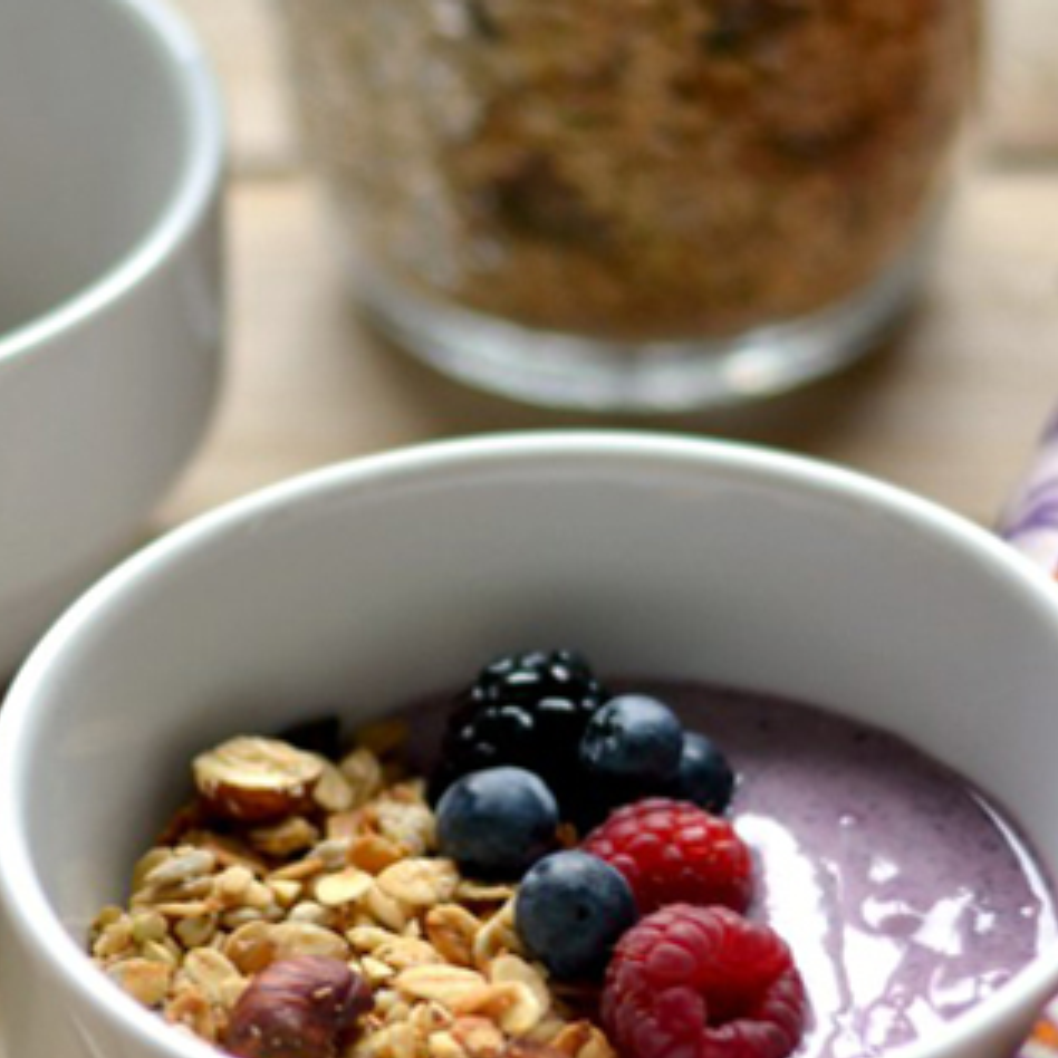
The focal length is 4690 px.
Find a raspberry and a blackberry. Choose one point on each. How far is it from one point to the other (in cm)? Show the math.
Raspberry: at (701, 999), depth: about 48.9 cm
Blackberry: at (523, 718), depth: about 52.9 cm
Difference across the image: about 3.5 cm
Depth difference = 52.9 - 48.9 = 4.0 cm
Distance = sqrt(difference across the image^2 + depth difference^2) = sqrt(3.5^2 + 4.0^2) = 5.3 cm
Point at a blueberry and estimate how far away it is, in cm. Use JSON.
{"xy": [497, 821], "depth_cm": 51.5}
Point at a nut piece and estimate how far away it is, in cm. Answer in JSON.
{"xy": [296, 1016], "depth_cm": 48.5}
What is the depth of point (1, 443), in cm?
55.2
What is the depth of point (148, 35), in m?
0.611
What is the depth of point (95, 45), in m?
0.621
